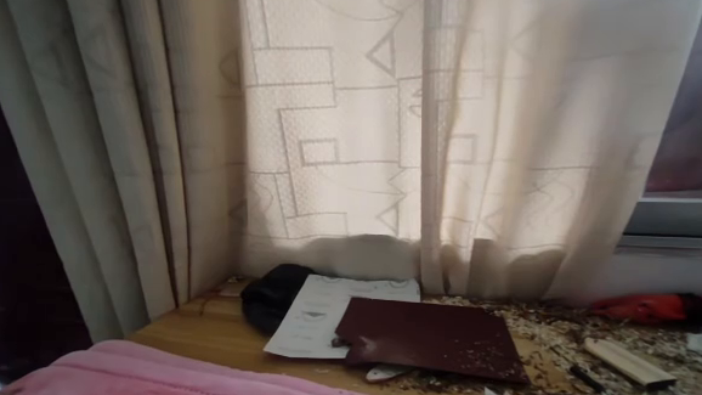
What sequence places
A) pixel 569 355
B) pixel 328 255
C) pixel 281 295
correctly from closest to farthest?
pixel 569 355
pixel 281 295
pixel 328 255

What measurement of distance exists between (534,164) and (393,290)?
0.39 meters

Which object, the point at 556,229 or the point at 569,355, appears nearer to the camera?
the point at 569,355

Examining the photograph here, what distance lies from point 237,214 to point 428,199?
0.41 m

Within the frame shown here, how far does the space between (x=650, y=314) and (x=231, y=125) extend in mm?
830

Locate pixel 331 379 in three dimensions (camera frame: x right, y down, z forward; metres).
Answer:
(-0.026, 0.320, 0.472)

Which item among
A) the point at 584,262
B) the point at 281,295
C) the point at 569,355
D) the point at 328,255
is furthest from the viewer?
the point at 328,255

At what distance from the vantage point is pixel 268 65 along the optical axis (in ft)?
2.00

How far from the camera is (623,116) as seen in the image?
48.5cm

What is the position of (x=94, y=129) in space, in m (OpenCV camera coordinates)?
(-0.412, -0.142, 0.629)

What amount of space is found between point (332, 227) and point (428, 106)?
0.34 meters

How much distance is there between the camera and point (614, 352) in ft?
1.61

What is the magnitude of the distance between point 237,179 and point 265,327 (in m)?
0.39

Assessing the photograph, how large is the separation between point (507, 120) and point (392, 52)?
22.9 cm

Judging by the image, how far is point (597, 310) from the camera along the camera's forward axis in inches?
24.49

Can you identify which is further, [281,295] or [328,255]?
[328,255]

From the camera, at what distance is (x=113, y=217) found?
67.5cm

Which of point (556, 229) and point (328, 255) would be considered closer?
point (556, 229)

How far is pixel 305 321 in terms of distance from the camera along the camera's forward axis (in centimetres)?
61.2

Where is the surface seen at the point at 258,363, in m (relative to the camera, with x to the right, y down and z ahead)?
(-0.132, 0.310, 0.504)

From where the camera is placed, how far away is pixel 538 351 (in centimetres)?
52.4

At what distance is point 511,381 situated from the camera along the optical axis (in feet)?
1.50

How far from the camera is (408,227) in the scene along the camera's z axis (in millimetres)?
713
